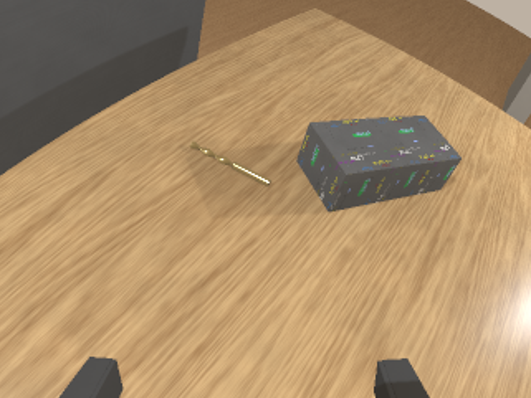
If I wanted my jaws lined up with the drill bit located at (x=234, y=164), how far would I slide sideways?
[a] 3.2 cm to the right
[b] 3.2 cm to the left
b
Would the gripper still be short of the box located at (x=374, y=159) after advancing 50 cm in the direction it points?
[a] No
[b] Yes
a
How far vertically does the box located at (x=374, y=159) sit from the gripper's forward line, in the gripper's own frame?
1.7 cm up
